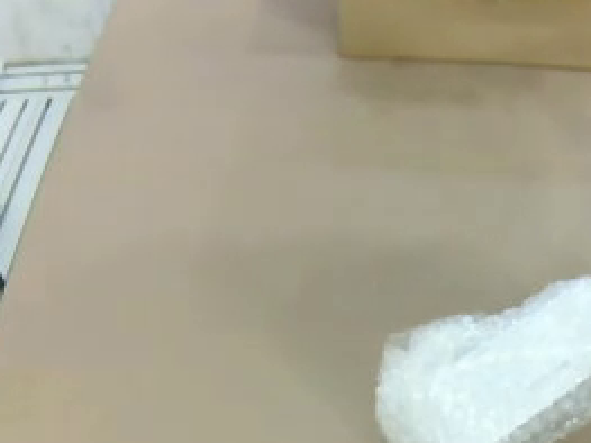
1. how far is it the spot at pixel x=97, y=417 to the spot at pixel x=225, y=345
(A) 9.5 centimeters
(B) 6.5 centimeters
A
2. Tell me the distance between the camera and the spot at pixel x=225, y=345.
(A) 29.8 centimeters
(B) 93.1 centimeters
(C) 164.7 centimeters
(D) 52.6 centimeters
D
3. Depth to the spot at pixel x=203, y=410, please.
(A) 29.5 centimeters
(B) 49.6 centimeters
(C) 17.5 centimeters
B
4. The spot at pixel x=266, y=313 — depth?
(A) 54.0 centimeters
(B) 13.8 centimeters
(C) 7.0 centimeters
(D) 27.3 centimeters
A
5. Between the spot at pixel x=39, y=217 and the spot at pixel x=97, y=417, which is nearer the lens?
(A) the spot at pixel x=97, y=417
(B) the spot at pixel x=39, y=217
A
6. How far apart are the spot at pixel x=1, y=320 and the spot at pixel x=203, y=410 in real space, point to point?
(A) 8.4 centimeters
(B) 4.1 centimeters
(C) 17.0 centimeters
C
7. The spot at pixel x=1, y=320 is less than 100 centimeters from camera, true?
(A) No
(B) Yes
B
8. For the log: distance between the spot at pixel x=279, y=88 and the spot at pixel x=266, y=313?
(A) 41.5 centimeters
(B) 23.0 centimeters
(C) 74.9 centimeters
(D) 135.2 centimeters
B
